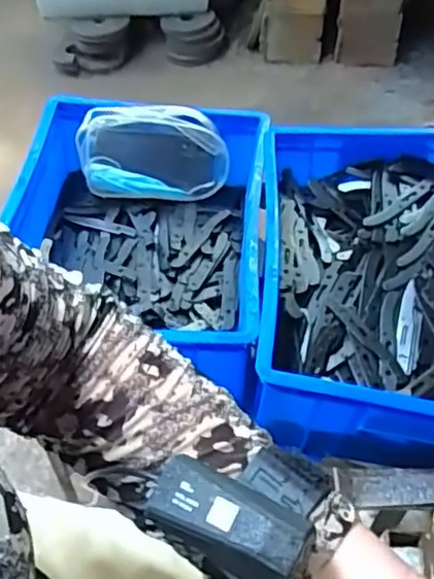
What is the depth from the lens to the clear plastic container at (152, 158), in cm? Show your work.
Opposite edges: (77, 152), (228, 152)
True size across the line of sight ≈ 20.8 cm
Size in the image = 228 − 77 = 151 px
Focal length ≈ 630 px
Distance from the camera = focal length × true size / size in the image = 630 × 20.8 / 151 = 86.8 cm
